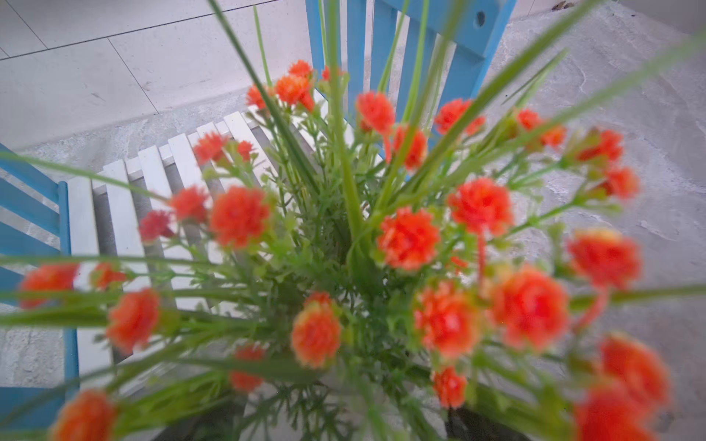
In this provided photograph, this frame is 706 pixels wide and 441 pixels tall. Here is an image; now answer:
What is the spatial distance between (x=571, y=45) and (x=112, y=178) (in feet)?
1.911

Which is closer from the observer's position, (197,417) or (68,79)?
(197,417)

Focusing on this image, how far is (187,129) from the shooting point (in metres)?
0.283

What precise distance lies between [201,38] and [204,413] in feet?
1.279

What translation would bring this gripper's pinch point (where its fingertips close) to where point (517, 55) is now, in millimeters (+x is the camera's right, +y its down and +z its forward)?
(209, -246, 205)

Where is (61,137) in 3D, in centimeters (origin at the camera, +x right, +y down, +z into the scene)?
(-34.8, -10.3, 30.1)

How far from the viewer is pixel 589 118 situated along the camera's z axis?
0.268 m

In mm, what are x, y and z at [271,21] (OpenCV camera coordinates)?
(-96, -249, 319)

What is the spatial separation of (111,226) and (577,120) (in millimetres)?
481

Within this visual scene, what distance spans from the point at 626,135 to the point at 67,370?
1.710 feet

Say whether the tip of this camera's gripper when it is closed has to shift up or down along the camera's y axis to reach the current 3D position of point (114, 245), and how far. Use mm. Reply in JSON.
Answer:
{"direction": "up", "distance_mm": 35}

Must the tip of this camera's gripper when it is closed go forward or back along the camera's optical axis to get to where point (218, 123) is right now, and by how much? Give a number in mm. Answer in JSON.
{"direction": "forward", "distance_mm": 178}

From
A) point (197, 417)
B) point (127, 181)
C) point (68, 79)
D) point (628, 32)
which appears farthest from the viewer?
point (628, 32)

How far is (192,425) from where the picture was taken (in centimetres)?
5.9

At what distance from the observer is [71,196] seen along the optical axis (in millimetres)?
247

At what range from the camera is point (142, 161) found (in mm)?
255

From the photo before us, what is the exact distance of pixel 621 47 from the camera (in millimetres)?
330

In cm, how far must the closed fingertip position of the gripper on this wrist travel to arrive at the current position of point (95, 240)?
25.7

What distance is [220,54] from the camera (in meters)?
0.324

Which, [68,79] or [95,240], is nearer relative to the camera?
[95,240]

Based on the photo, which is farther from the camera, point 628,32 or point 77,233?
point 628,32

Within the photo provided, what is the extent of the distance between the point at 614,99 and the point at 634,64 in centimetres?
8.5

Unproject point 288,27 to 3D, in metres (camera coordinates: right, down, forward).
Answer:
(-0.077, -0.248, 0.327)

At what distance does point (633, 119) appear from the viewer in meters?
0.265

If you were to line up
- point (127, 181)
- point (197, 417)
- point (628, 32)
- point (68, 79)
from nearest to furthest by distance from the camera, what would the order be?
1. point (197, 417)
2. point (127, 181)
3. point (68, 79)
4. point (628, 32)

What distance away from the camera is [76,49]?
270 mm

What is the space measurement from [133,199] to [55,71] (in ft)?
0.611
